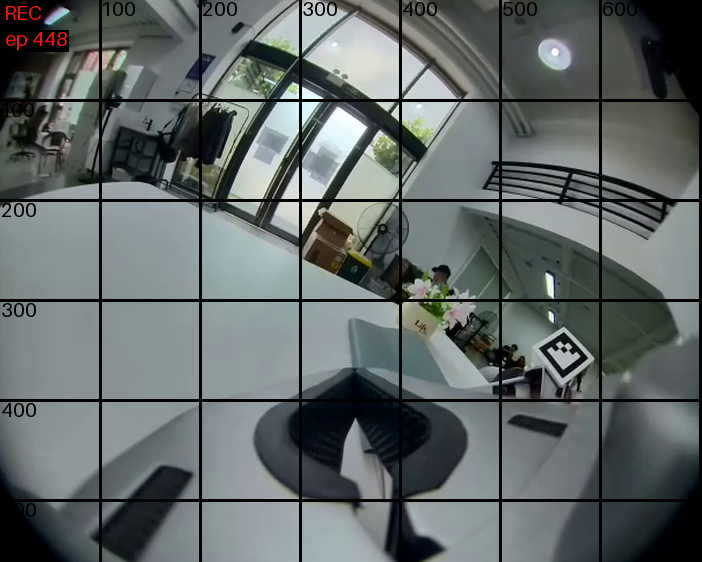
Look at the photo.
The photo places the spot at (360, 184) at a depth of 2.74 m.
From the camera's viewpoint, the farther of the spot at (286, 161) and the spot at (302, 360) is the spot at (286, 161).
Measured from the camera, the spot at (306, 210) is 2.75 m away.
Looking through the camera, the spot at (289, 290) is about 0.31 m away.
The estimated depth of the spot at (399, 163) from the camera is 2.70 m.
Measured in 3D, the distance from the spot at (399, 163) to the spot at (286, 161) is 1.87 m.
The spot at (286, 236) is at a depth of 2.85 m.
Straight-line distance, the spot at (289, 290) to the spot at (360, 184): 2.95 m.
